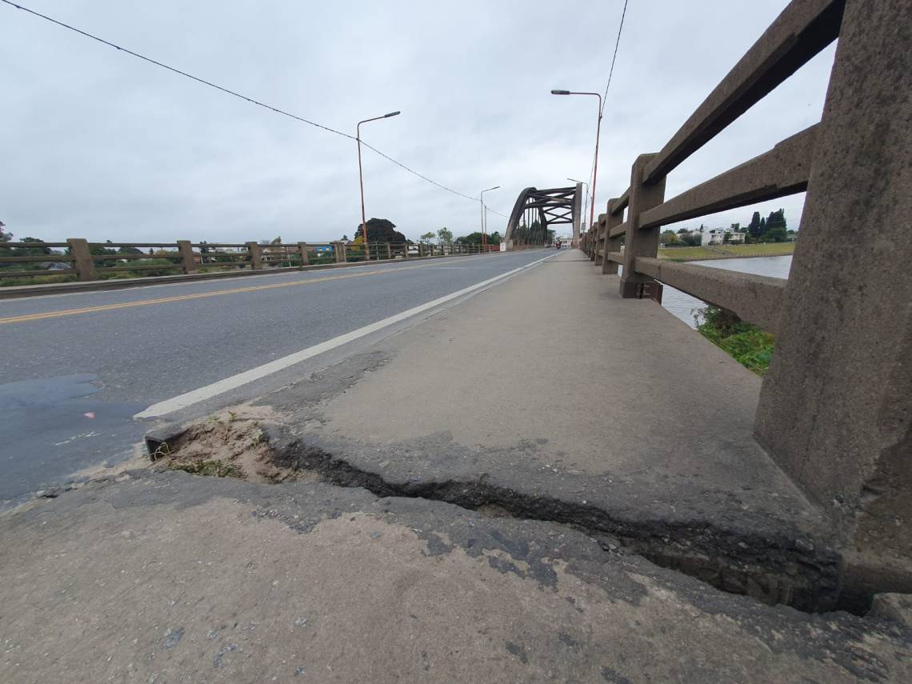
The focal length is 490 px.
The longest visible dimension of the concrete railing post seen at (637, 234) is 3 feet.
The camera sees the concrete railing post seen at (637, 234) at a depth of 11 feet.
